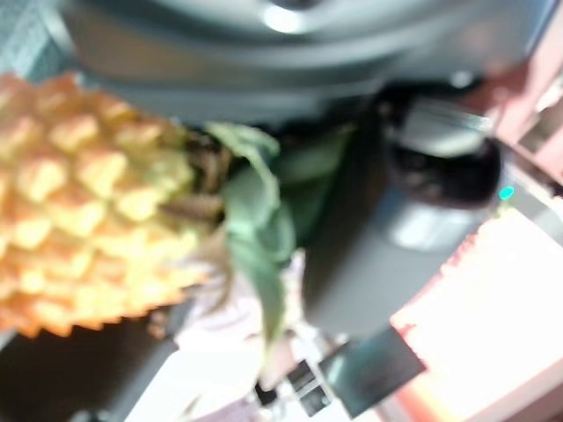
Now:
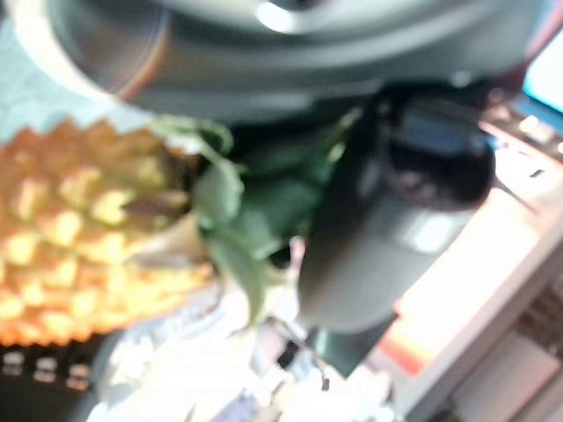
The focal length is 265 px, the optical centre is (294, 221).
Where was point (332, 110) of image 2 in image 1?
on the gripper
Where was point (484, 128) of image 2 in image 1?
on the gripper
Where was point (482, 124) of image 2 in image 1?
on the gripper
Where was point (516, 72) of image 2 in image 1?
on the gripper
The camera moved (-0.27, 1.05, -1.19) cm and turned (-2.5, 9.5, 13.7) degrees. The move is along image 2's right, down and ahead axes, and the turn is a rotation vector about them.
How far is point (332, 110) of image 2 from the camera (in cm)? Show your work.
Match in image 1: it moves with the camera, so can't triangulate
Depth ~ 6.7 cm
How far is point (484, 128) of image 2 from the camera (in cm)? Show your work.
Match in image 1: it moves with the camera, so can't triangulate
Depth ~ 4.9 cm
